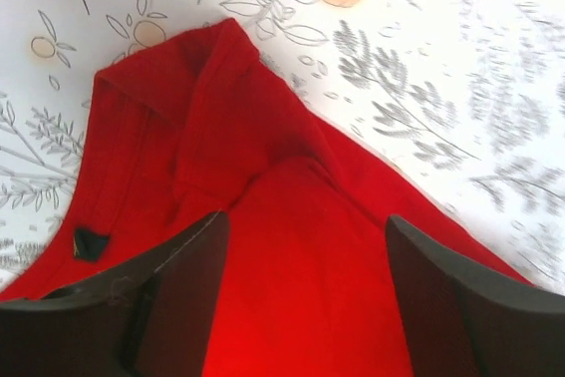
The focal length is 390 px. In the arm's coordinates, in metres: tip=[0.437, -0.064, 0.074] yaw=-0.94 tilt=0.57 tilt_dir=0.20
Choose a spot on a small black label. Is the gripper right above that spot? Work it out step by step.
Small black label: at (90, 244)
Where the gripper would land: (277, 176)
Error right in the image ~ -0.093 m
Error up in the image ~ -0.029 m
Image right, in the arm's axes = (cos(yaw), sin(yaw)) = (cos(-0.94), sin(-0.94)) = (0.590, -0.808)
Image up, in the arm's axes = (-sin(yaw), cos(yaw)) = (0.808, 0.590)
Move = error right * image right + error up * image up = -0.093 * (0.590, -0.808) + (-0.029) * (0.808, 0.590) = (-0.078, 0.058) m
New position = tip + move = (0.437, -0.064) + (-0.078, 0.058) = (0.359, -0.006) m
Distance to move = sqrt((-0.078)**2 + 0.058**2) = 0.097 m
Lined up (within 0.02 m)? 0.097 >= 0.02, so no
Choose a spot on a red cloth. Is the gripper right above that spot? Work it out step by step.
Red cloth: at (196, 133)
Where the gripper would land: (277, 176)
Error right in the image ~ -0.038 m
Error up in the image ~ 0.025 m
Image right, in the arm's axes = (cos(yaw), sin(yaw)) = (cos(-0.94), sin(-0.94)) = (0.590, -0.808)
Image up, in the arm's axes = (-sin(yaw), cos(yaw)) = (0.808, 0.590)
Move = error right * image right + error up * image up = -0.038 * (0.590, -0.808) + 0.025 * (0.808, 0.590) = (-0.002, 0.045) m
New position = tip + move = (0.437, -0.064) + (-0.002, 0.045) = (0.435, -0.019) m
Distance to move = sqrt((-0.002)**2 + 0.045**2) = 0.045 m
Lined up (within 0.02 m)? 0.045 >= 0.02, so no
